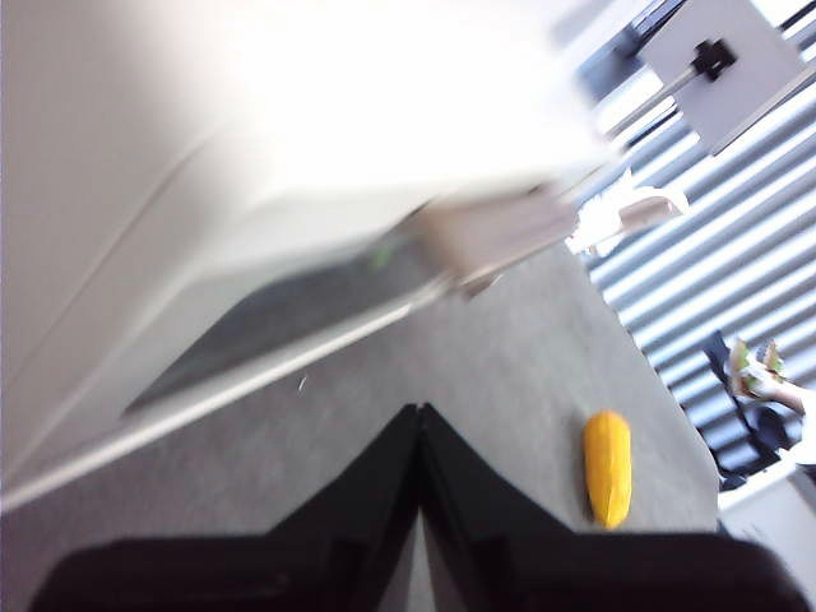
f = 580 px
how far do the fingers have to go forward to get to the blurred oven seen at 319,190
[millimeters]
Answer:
The blurred oven seen at 319,190: 9mm.
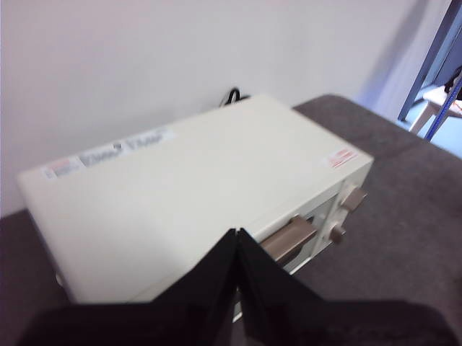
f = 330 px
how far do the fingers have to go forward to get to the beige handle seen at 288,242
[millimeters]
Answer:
The beige handle seen at 288,242: 175mm.
